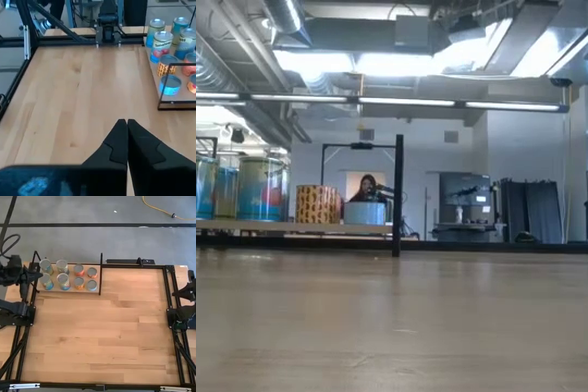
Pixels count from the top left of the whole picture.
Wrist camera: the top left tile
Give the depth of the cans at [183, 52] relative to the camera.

I'd estimate 64.1 cm.

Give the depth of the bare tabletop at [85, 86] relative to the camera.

I'd estimate 66.2 cm.

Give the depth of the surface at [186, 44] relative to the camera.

I'd estimate 61.9 cm.

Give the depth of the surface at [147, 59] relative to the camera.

I'd estimate 76.0 cm.

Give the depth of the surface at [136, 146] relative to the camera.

I'd estimate 7.3 cm.

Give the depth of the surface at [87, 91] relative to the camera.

I'd estimate 64.5 cm.

